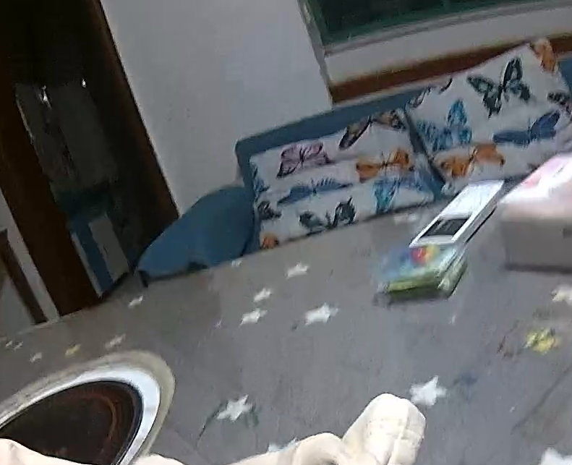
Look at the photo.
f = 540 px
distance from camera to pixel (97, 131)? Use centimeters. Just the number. 387.7
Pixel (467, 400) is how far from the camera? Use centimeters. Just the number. 25.9
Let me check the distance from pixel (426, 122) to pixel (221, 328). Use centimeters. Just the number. 161.7
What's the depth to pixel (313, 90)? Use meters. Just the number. 2.179
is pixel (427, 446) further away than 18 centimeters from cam yes
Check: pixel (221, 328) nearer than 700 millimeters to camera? yes
